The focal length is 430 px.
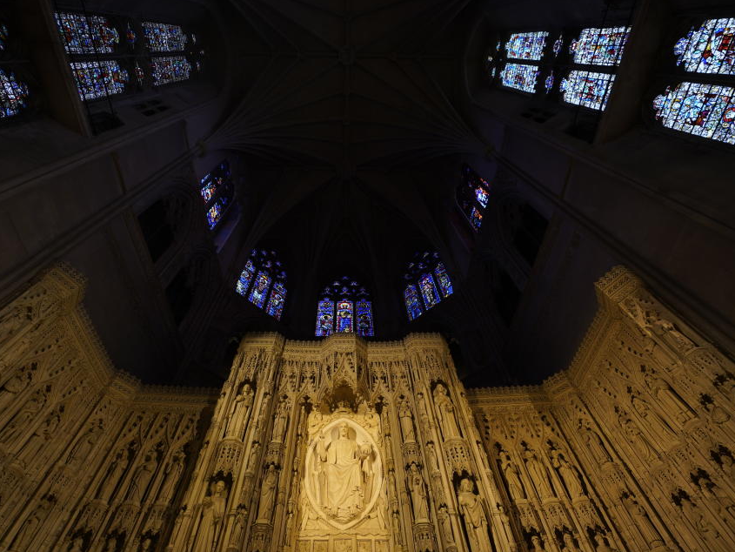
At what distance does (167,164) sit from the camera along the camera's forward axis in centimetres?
1058

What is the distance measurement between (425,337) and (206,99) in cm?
993

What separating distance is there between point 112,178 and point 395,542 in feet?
26.7

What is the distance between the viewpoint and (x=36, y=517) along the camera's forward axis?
5.46m

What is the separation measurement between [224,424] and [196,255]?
7675mm

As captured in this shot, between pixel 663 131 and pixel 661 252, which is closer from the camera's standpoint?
pixel 661 252

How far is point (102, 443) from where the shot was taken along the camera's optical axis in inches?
270

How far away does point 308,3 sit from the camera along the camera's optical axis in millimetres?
14141

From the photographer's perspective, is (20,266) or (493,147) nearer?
(20,266)

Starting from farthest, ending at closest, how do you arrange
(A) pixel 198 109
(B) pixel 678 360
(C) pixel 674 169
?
(A) pixel 198 109, (C) pixel 674 169, (B) pixel 678 360

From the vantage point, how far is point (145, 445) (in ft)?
23.7

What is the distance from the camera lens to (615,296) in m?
6.64

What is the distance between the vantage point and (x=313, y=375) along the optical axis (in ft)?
27.0

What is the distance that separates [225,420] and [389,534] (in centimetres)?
310

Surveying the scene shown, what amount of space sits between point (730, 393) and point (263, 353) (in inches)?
277

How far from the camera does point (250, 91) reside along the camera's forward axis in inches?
588

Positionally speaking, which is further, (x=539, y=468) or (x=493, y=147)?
(x=493, y=147)

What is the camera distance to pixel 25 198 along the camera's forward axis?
6.06 m

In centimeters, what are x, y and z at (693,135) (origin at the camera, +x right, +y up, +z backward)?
(550, 237, -737)

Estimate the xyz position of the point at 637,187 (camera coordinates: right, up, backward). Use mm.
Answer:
(4275, 1400, -6910)

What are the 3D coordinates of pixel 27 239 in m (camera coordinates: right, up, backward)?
(-4.92, 0.52, -6.06)

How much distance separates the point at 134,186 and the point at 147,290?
244 centimetres

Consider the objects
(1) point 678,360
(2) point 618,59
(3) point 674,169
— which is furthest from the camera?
(2) point 618,59
